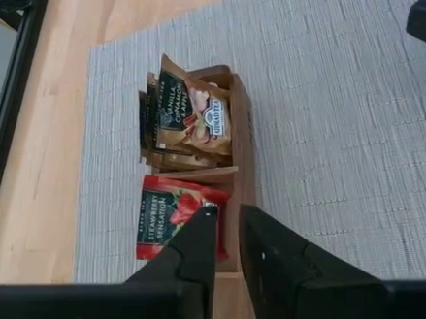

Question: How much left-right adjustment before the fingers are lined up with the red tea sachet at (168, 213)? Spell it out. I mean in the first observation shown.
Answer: Left: three centimetres.

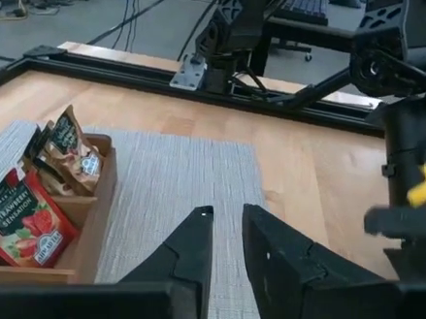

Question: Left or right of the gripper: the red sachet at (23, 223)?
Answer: Left.

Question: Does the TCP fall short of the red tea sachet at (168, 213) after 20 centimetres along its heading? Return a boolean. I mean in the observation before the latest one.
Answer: False

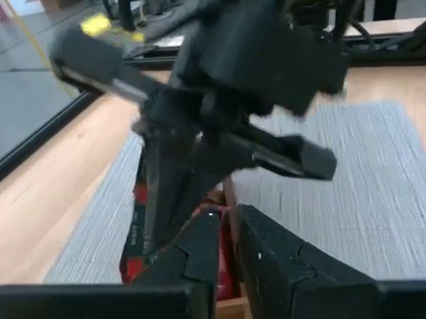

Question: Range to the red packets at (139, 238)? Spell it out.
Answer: Twenty-one centimetres.

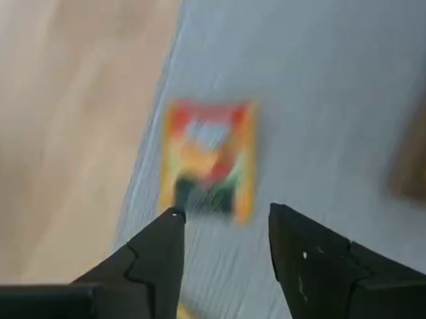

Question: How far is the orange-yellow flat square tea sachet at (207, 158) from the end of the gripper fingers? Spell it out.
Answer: Eleven centimetres.

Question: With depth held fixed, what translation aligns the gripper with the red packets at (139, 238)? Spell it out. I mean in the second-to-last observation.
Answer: Left: five centimetres, down: six centimetres.

